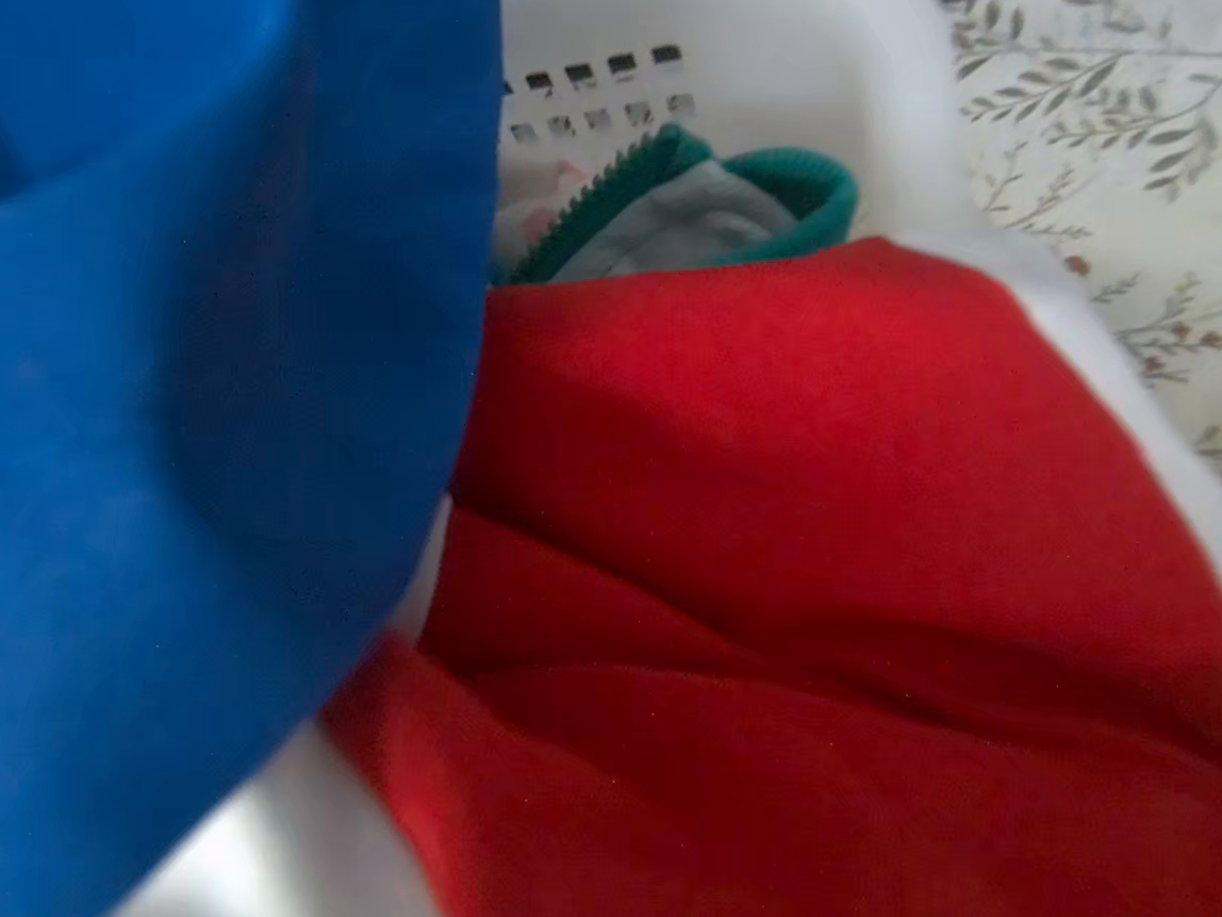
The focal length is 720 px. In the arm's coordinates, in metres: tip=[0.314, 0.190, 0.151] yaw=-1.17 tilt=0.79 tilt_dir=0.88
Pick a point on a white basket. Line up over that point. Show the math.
White basket: at (756, 6)
Where the gripper would land: (726, 691)
Offset right in the image ≈ 0.031 m
Offset up in the image ≈ 0.132 m
Image right, in the arm's axes = (cos(yaw), sin(yaw)) = (cos(-1.17), sin(-1.17)) = (0.390, -0.921)
Image up, in the arm's axes = (-sin(yaw), cos(yaw)) = (0.921, 0.390)
Move = offset right * image right + offset up * image up = 0.031 * (0.390, -0.921) + 0.132 * (0.921, 0.390) = (0.134, 0.023) m
Target = tip + move = (0.314, 0.190) + (0.134, 0.023) = (0.448, 0.213) m
Distance to move = sqrt(0.134^2 + 0.023^2) = 0.136 m
Lined up before moving (within 0.02 m)? 0.136 >= 0.02, so no
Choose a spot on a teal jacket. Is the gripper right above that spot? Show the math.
Teal jacket: at (756, 191)
Where the gripper would land: (726, 691)
Offset right in the image ≈ 0.028 m
Offset up in the image ≈ 0.100 m
Image right, in the arm's axes = (cos(yaw), sin(yaw)) = (cos(-1.17), sin(-1.17)) = (0.390, -0.921)
Image up, in the arm's axes = (-sin(yaw), cos(yaw)) = (0.921, 0.390)
Move = offset right * image right + offset up * image up = 0.028 * (0.390, -0.921) + 0.100 * (0.921, 0.390) = (0.103, 0.013) m
Target = tip + move = (0.314, 0.190) + (0.103, 0.013) = (0.417, 0.203) m
Distance to move = sqrt(0.103^2 + 0.013^2) = 0.104 m
Lined up (within 0.02 m)? 0.104 >= 0.02, so no
